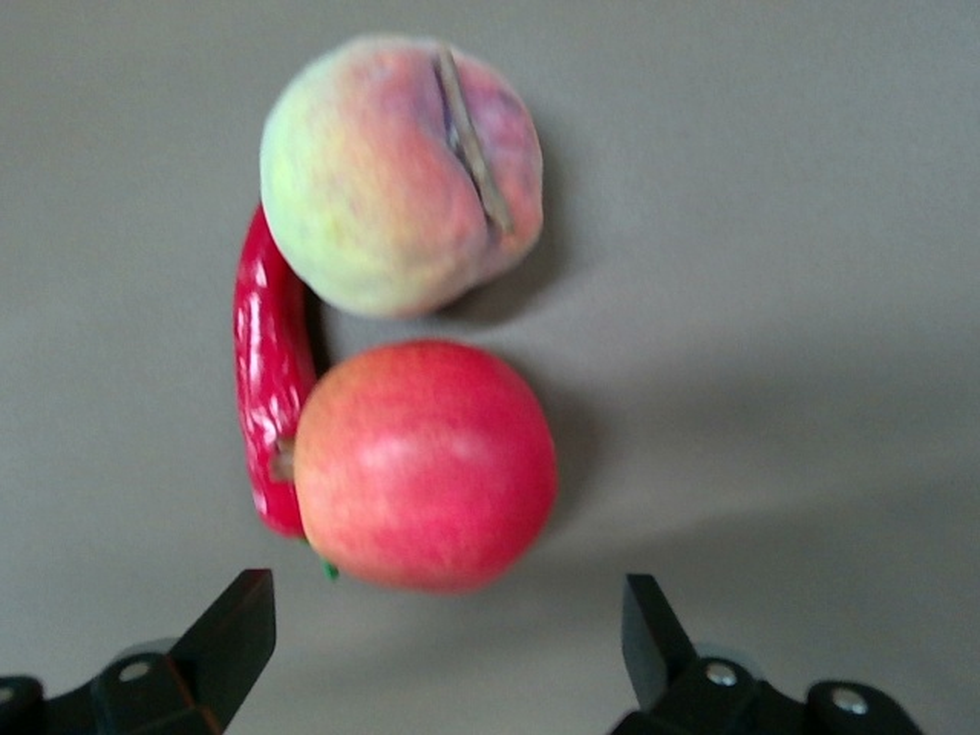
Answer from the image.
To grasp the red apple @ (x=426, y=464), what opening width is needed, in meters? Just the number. 0.074
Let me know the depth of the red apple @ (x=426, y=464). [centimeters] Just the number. 14.5
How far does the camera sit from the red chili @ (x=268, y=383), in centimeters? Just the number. 19.8
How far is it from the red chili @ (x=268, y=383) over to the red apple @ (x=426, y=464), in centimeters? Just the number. 8.2
